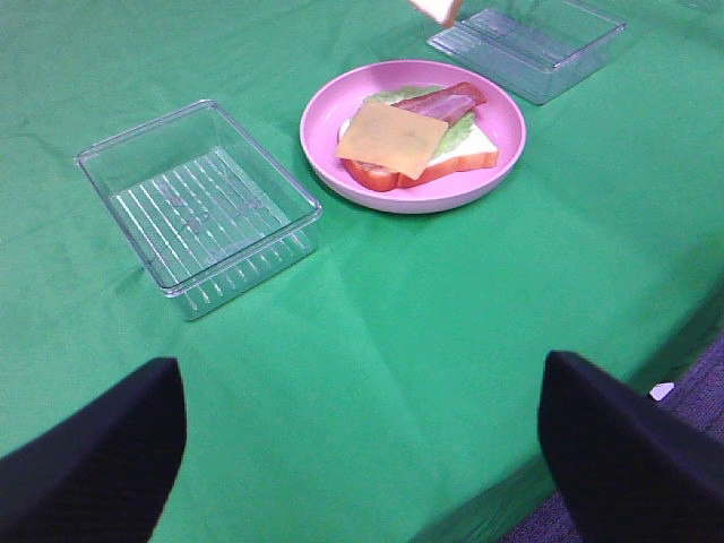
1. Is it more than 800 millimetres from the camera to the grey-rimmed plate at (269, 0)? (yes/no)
There isn't a grey-rimmed plate in this view.
2. Tell me if the surface at (437, 37) is nearer to the camera than 300 millimetres. (yes/no)
no
3. At which pixel can you see a plate, and how far away, in millimeters?
(498, 158), 514 millimetres
